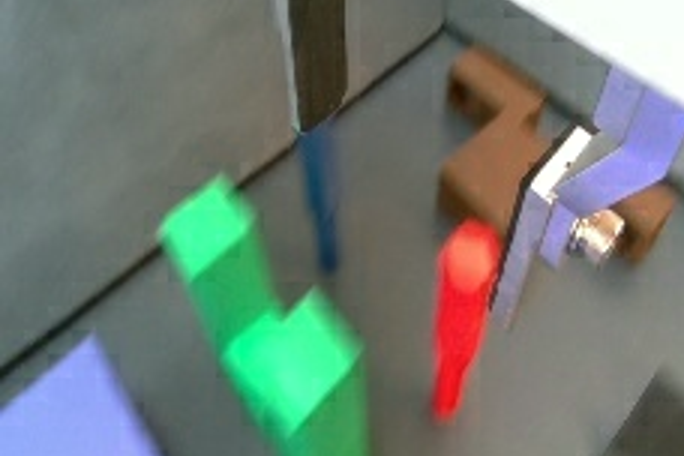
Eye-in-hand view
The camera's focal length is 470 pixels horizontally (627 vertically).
(1) Does a 7 cm opening suffice to grasp the green block at [214, 244] across its width?
[A] No
[B] Yes
Solution: [B]
(2) Could you tell me how far apart the red peg at [469, 262] and the green block at [214, 244] really are?
[A] 4.9 cm
[B] 10.8 cm
Solution: [B]
(3) Work out how far the green block at [214, 244] is from the camera's viewpoint.
[A] 13.9 cm
[B] 9.6 cm
[C] 20.1 cm
Solution: [C]
